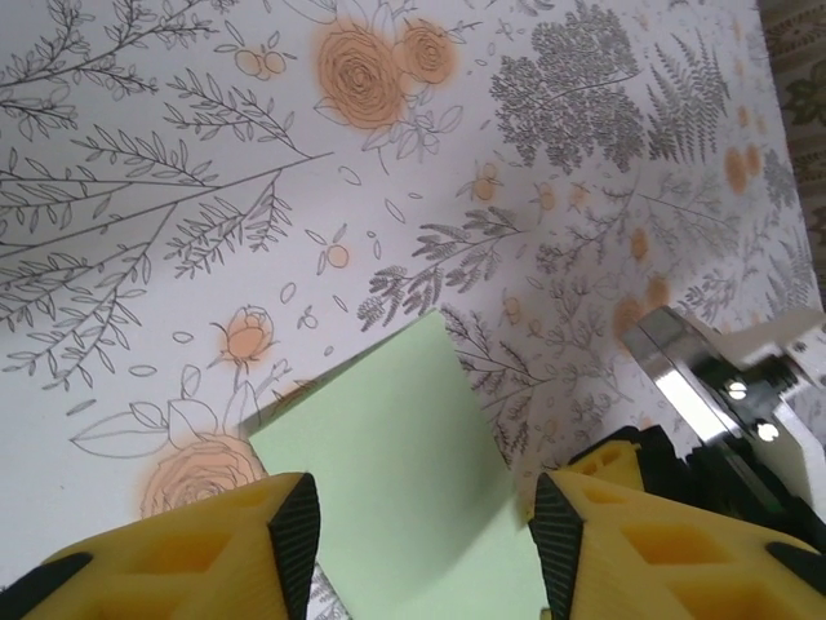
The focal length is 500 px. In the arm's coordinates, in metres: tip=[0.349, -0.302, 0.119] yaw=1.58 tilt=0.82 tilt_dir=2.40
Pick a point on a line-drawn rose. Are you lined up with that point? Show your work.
Line-drawn rose: at (220, 464)
Spot straight below the gripper: (252, 437)
Error right in the picture ≈ -0.010 m
Error up in the picture ≈ -0.008 m
Picture right, in the arm's axes = (cos(yaw), sin(yaw)) = (cos(1.58), sin(1.58)) = (-0.009, 1.000)
Picture up, in the arm's axes = (-sin(yaw), cos(yaw)) = (-1.000, -0.009)
Move = error right * picture right + error up * picture up = -0.010 * (-0.009, 1.000) + (-0.008) * (-1.000, -0.009) = (0.008, -0.010) m
Goal = tip + move = (0.349, -0.302) + (0.008, -0.010) = (0.357, -0.312) m
Length of the move = sqrt(0.008^2 + (-0.010)^2) = 0.013 m
Lined up (within 0.02 m)? 0.013 < 0.02, so yes
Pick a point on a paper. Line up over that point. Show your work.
Paper: at (426, 536)
Spot straight below the gripper: (252, 437)
Error right in the picture ≈ 0.078 m
Error up in the picture ≈ -0.049 m
Picture right, in the arm's axes = (cos(yaw), sin(yaw)) = (cos(1.58), sin(1.58)) = (-0.009, 1.000)
Picture up, in the arm's axes = (-sin(yaw), cos(yaw)) = (-1.000, -0.009)
Move = error right * picture right + error up * picture up = 0.078 * (-0.009, 1.000) + (-0.049) * (-1.000, -0.009) = (0.048, 0.078) m
Goal = tip + move = (0.349, -0.302) + (0.048, 0.078) = (0.397, -0.224) m
Length of the move = sqrt(0.048^2 + 0.078^2) = 0.092 m
Lined up to begin with (within 0.02 m)? 0.092 >= 0.02, so no
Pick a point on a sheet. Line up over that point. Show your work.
Sheet: at (248, 186)
Spot straight below the gripper: (252, 437)
Error right in the picture ≈ -0.004 m
Error up in the picture ≈ 0.089 m
Picture right, in the arm's axes = (cos(yaw), sin(yaw)) = (cos(1.58), sin(1.58)) = (-0.009, 1.000)
Picture up, in the arm's axes = (-sin(yaw), cos(yaw)) = (-1.000, -0.009)
Move = error right * picture right + error up * picture up = -0.004 * (-0.009, 1.000) + 0.089 * (-1.000, -0.009) = (-0.089, -0.005) m
Goal = tip + move = (0.349, -0.302) + (-0.089, -0.005) = (0.260, -0.307) m
Length of the move = sqrt((-0.089)^2 + (-0.005)^2) = 0.089 m
Lined up to begin with (within 0.02 m)? 0.089 >= 0.02, so no
